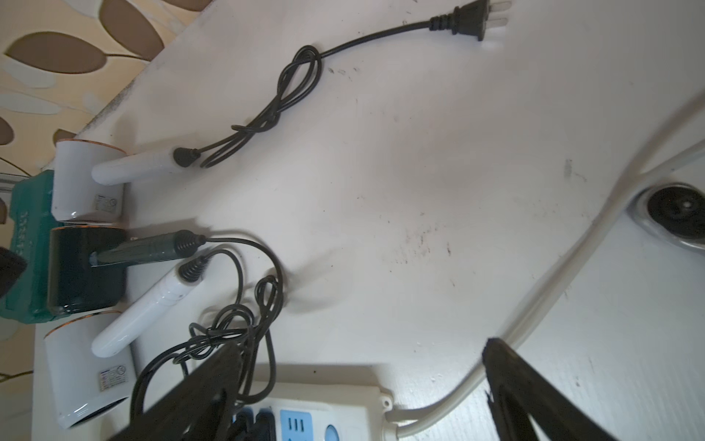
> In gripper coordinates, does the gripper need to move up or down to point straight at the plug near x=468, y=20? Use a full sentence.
To aim directly at the plug near x=468, y=20, the end effector must shift, in its own frame, up.
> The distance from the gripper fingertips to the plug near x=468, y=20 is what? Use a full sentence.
Right now, the plug near x=468, y=20 is 23.3 centimeters from the gripper tips.
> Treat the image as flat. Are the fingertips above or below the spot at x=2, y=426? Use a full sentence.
In the image, the fingertips are above the spot at x=2, y=426.
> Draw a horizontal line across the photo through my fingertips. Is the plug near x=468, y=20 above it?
Yes.
